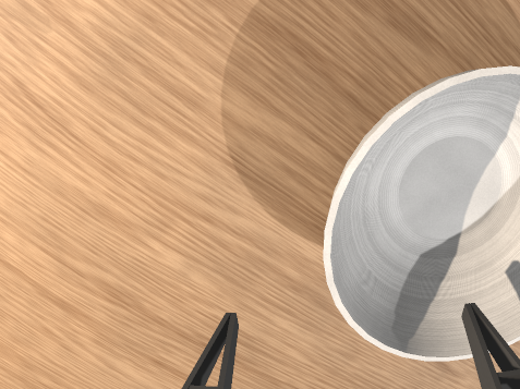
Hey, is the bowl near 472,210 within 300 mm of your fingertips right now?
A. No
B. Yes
B
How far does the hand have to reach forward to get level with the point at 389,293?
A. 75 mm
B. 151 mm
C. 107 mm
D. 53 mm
A
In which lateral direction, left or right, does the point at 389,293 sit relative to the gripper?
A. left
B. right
B
